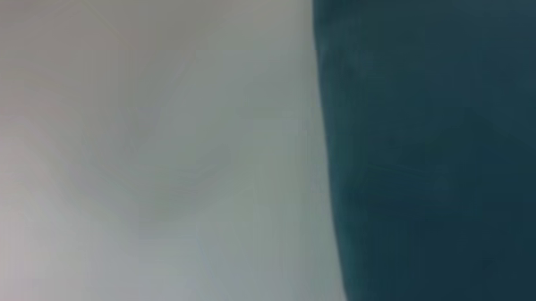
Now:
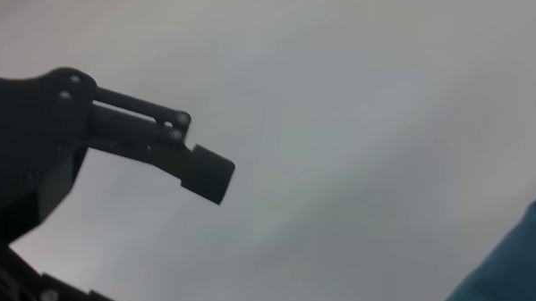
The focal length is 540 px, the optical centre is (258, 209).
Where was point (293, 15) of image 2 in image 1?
out of view
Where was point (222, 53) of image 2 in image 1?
out of view
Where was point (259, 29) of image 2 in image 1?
out of view
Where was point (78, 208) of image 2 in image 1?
out of view
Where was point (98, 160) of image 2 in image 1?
out of view
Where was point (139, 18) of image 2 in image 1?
out of view
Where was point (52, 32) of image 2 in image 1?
out of view
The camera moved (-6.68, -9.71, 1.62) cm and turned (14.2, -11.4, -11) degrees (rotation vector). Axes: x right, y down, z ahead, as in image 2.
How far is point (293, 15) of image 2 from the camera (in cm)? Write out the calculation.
In image 1: out of view, so can't triangulate
Depth: about 40.8 cm
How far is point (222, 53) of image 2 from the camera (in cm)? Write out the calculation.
In image 1: out of view, so can't triangulate
Depth: about 40.8 cm
